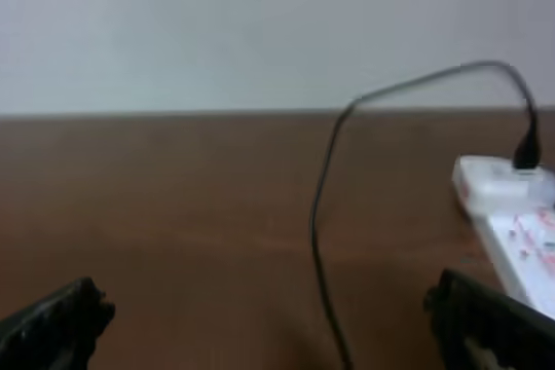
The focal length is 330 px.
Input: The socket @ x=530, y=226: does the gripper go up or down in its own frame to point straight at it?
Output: down
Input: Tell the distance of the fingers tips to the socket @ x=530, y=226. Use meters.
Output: 0.291 m
